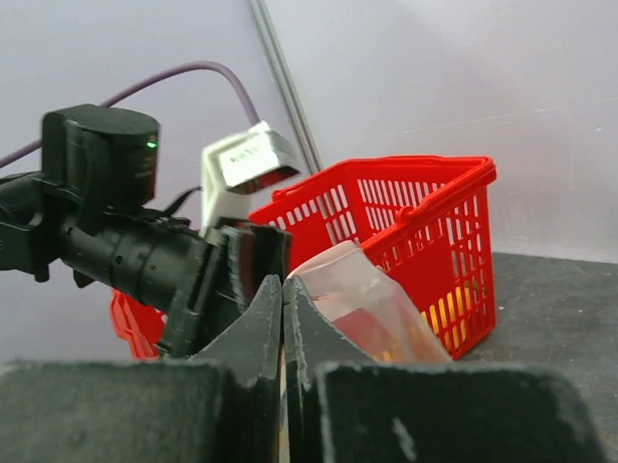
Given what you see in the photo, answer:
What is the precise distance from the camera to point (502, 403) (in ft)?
0.11

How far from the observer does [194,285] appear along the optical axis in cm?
24.5

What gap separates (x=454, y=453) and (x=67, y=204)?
1.001 feet

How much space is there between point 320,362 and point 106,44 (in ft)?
2.89

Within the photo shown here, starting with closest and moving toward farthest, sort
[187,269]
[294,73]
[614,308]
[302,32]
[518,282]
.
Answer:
[187,269], [614,308], [518,282], [302,32], [294,73]

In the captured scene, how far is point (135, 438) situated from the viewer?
0.098 ft

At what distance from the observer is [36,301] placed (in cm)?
74.0

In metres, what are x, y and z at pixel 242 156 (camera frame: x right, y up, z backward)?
(-0.040, 0.045, -0.261)

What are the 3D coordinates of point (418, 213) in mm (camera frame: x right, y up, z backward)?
(112, 19, -452)

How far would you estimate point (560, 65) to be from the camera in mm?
613

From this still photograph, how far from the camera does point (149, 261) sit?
10.62 inches

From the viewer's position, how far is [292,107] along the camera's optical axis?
1029 mm

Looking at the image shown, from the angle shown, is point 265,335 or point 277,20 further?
point 277,20

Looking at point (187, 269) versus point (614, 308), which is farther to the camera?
point (614, 308)

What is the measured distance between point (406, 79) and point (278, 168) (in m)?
0.62

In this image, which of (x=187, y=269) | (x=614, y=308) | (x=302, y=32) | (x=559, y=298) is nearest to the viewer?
(x=187, y=269)

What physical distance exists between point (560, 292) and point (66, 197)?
0.64 metres

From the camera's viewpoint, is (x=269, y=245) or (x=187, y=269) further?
(x=269, y=245)

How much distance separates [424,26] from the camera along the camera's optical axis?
72.5cm

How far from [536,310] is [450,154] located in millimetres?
320

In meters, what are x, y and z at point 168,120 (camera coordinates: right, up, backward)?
(-0.285, 0.225, -0.864)

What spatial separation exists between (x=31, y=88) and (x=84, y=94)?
0.277 ft

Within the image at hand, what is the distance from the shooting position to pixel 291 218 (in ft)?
2.42
